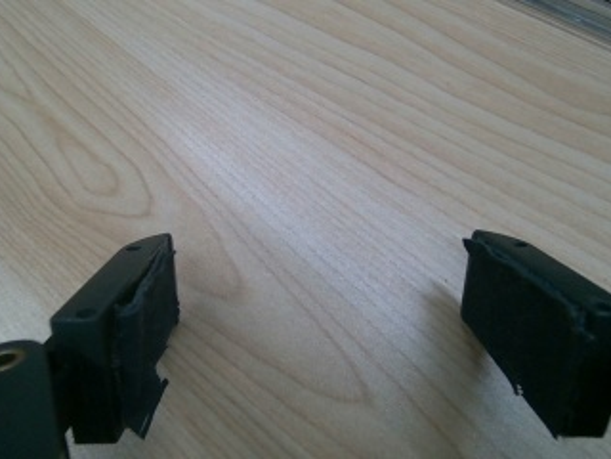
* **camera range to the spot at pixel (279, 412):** 9.4 cm
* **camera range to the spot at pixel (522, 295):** 7.5 cm
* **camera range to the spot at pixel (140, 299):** 6.8 cm
